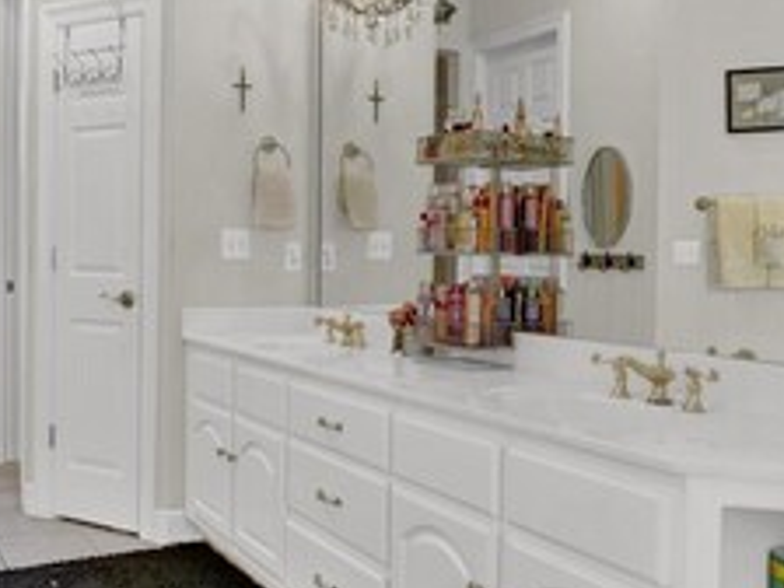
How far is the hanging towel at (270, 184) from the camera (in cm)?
372.5
